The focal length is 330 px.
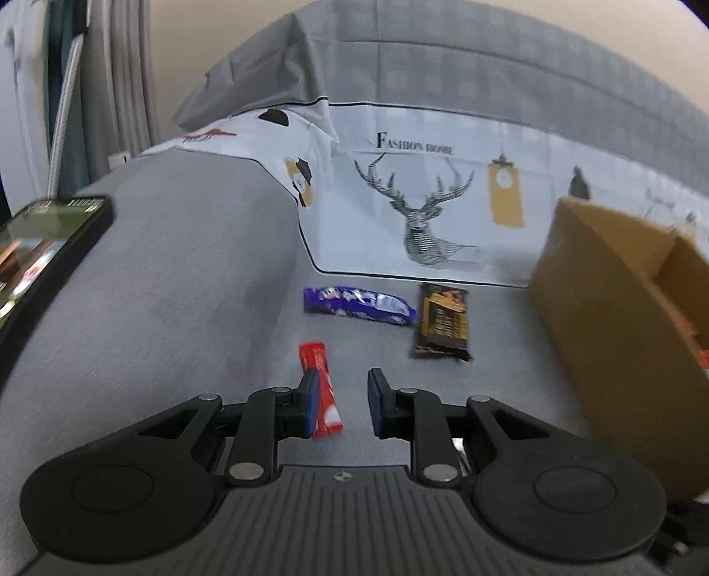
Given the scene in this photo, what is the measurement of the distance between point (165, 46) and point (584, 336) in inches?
40.29

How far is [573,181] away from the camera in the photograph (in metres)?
0.47

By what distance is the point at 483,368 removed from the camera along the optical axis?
28.9cm

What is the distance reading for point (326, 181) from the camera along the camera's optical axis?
1.576ft

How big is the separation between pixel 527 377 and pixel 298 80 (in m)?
0.54

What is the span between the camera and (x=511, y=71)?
0.43 meters

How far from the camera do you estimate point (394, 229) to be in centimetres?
46.2

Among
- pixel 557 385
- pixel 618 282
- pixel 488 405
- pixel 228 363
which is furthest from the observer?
pixel 557 385

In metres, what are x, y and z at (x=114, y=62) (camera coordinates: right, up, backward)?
(-0.520, 0.521, -0.447)

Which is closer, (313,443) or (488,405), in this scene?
(488,405)

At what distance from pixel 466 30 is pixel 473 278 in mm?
450

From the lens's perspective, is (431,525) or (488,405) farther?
(488,405)

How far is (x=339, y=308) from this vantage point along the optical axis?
33.4 cm

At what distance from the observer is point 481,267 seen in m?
0.42

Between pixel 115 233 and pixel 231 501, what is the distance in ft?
0.51

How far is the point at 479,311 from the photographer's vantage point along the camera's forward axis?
355mm

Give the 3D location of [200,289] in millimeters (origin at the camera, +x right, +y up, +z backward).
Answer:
(-77, 3, -159)

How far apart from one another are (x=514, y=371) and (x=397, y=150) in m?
0.37

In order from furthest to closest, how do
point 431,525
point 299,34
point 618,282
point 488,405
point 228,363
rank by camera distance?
point 299,34 > point 618,282 > point 228,363 > point 488,405 > point 431,525

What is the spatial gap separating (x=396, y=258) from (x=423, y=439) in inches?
14.36

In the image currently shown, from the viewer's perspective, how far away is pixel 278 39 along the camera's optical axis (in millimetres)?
432

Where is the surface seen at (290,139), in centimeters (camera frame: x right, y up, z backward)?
(-7.5, 20.6, -39.2)

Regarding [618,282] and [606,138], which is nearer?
[618,282]
